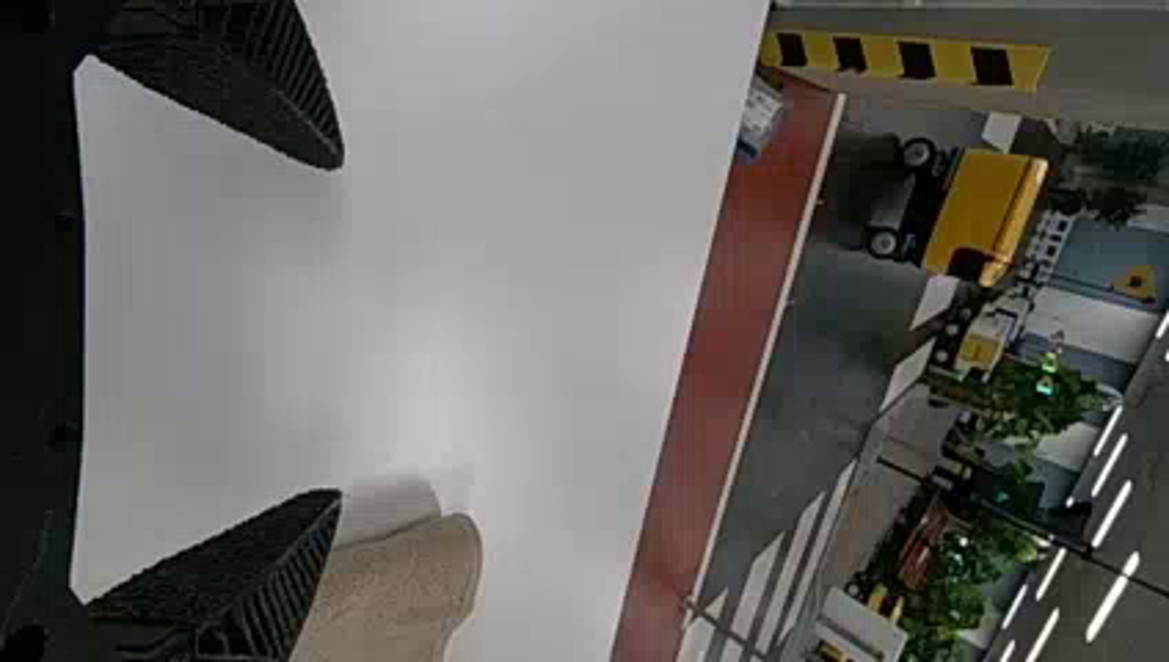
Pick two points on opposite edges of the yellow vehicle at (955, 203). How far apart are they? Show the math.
Physical size ≈ 68.7 cm
Edge pixels: (938, 270), (970, 150)
Size in pixels = √((970 − 938)² + (270 − 150)²) = 124 px
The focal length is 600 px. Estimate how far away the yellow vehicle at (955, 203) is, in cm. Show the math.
Distance from the camera = focal length × physical size ÷ size in pixels = 600 × 68.7 ÷ 124 = 332.4 cm
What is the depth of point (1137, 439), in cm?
871.6
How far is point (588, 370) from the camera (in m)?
0.423
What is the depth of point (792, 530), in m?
4.912
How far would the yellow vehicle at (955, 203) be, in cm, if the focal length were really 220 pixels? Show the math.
Distance from the camera = focal length × physical size ÷ size in pixels = 220 × 68.7 ÷ 124 = 121.9 cm
